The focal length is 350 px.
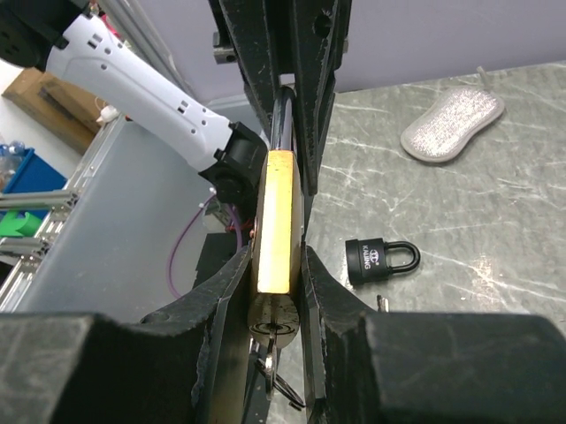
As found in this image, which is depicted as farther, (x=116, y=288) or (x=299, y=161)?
(x=116, y=288)

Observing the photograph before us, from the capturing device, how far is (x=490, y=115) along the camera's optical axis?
1.605ft

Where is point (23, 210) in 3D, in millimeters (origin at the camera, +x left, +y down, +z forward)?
(626, 1, 810)

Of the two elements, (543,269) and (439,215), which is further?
(439,215)

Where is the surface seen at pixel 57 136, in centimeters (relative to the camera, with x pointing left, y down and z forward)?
(141.9, -45.3, 211.0)

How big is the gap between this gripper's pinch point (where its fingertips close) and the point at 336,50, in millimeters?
108

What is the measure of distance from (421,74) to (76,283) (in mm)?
716

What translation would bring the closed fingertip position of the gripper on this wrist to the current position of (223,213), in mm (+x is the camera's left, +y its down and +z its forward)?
(101, -14, 412)

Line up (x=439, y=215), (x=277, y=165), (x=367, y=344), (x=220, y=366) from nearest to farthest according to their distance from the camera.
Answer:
(x=367, y=344), (x=220, y=366), (x=277, y=165), (x=439, y=215)

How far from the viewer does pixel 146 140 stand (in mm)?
790

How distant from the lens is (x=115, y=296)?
0.566m

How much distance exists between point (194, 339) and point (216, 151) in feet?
1.266

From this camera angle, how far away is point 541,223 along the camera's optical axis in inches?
15.77

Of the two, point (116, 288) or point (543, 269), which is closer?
point (543, 269)

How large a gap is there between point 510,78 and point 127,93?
1.788 ft

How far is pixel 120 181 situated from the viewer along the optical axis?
0.737m

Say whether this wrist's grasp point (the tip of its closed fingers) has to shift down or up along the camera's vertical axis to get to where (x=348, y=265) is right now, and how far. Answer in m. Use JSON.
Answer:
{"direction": "down", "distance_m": 0.049}

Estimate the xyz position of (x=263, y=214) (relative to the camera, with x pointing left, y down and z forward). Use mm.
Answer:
(8, 1, 105)

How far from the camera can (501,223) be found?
0.417 metres

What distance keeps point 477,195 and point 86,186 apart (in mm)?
772

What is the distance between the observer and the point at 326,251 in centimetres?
48.0

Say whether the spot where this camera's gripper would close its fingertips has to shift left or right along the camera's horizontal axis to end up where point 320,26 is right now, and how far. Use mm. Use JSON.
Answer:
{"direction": "right", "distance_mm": 19}

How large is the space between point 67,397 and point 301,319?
89 mm

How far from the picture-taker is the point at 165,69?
715mm

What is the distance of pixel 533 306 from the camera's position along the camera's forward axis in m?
0.359

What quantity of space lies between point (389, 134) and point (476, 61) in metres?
0.196

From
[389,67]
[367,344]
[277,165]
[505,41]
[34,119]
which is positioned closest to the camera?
[367,344]
